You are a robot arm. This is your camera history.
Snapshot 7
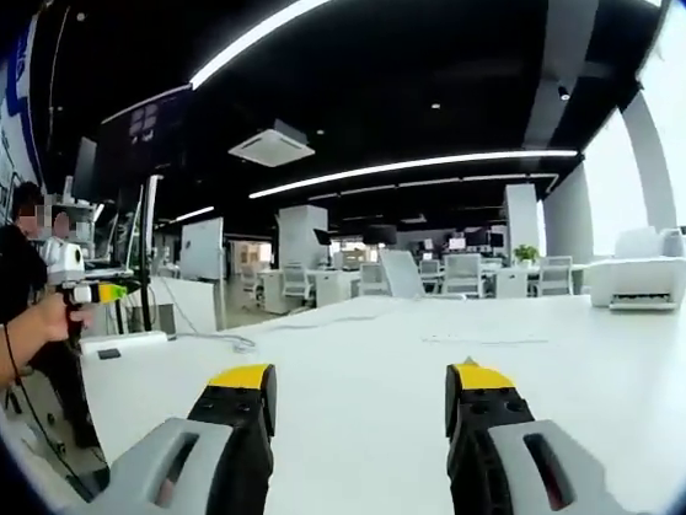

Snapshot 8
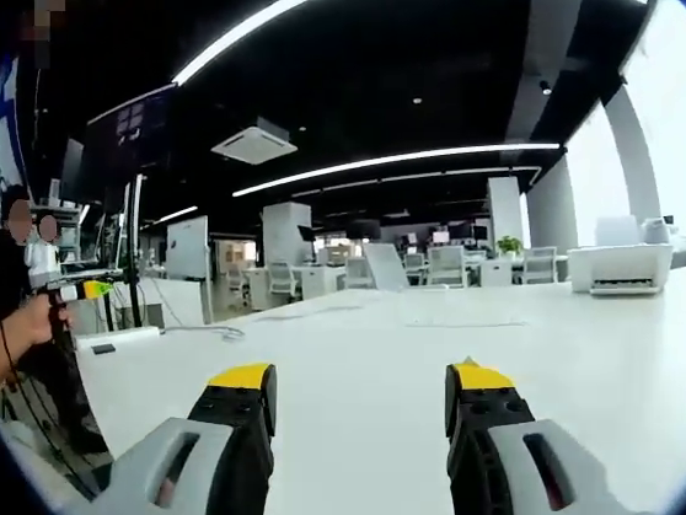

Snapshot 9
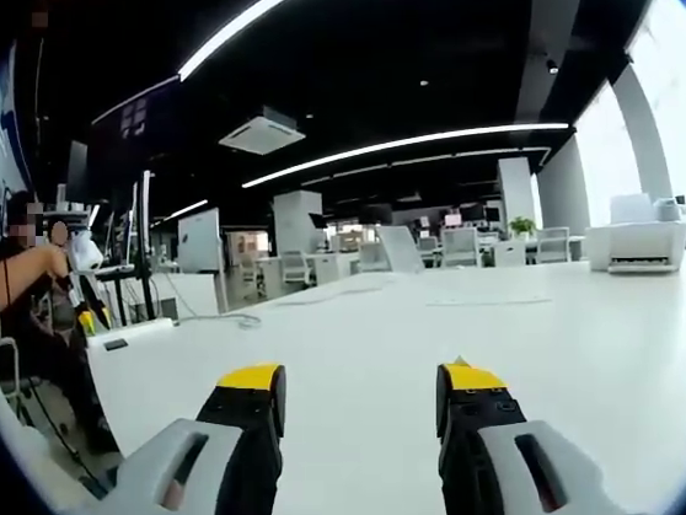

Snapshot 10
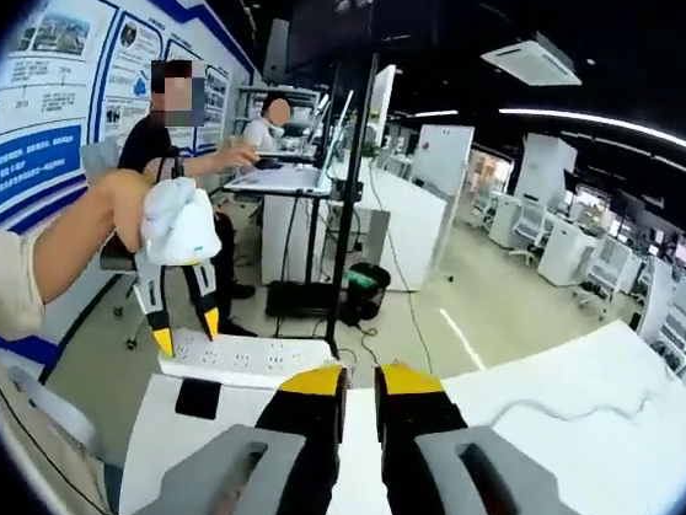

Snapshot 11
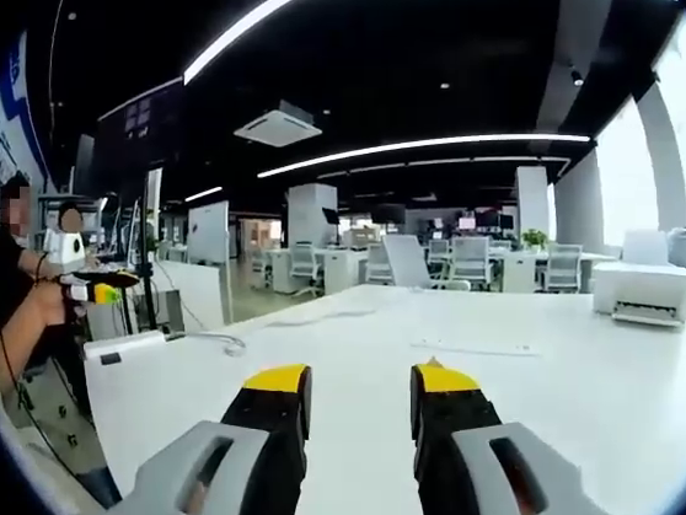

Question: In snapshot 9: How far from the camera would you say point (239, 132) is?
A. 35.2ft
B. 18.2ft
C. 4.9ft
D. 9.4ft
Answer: D

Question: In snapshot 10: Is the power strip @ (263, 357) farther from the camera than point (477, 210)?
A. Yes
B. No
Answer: B

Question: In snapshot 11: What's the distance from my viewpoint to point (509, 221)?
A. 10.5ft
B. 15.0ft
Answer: B

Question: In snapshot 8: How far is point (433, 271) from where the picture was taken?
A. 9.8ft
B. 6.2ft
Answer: A

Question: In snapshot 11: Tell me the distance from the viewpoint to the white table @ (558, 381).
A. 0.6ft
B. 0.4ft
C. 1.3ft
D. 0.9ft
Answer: D

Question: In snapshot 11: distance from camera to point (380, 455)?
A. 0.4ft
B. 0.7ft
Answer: B

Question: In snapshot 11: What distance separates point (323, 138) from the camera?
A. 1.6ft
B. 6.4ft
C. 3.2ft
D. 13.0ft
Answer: D

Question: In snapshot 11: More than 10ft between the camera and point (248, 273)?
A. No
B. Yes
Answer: B

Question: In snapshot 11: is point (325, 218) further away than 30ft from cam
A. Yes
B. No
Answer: B

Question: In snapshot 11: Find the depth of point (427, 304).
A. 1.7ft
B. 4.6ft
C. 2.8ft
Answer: C

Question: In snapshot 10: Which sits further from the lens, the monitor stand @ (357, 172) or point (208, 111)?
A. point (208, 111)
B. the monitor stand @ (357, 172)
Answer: A

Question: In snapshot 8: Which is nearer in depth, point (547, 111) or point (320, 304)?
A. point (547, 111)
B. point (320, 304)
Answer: B

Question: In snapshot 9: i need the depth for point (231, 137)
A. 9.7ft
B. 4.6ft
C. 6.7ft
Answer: A

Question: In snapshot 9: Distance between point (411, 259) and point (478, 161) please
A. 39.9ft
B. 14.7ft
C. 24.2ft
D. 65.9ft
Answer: B

